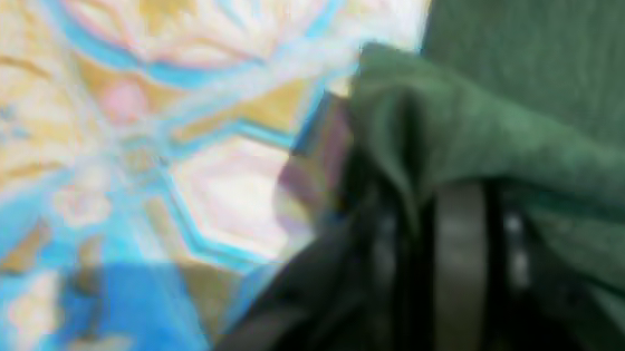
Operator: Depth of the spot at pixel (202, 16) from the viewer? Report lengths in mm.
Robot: 176
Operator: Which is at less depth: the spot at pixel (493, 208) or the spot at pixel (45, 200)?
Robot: spot at pixel (493, 208)
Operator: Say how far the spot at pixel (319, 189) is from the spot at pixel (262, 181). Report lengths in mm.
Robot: 15
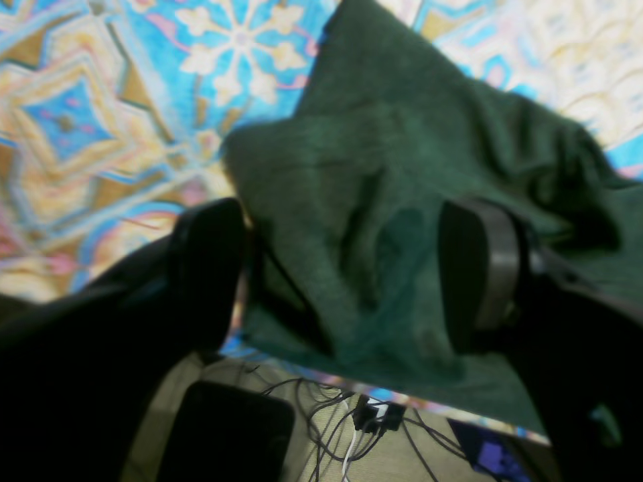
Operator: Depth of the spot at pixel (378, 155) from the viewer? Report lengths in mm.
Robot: 160
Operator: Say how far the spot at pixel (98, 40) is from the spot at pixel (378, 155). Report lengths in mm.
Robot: 142
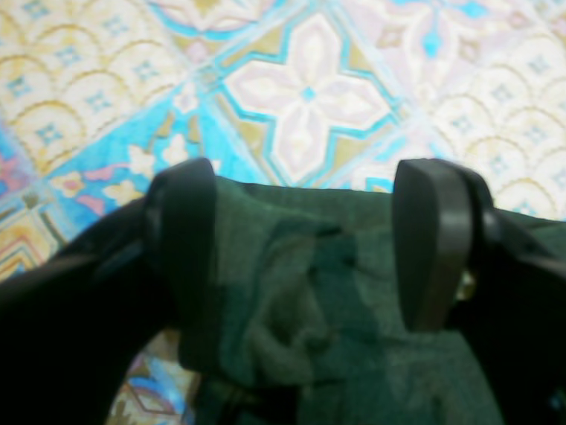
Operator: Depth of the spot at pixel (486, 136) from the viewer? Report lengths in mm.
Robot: 208
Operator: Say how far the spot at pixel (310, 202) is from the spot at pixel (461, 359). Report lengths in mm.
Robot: 102
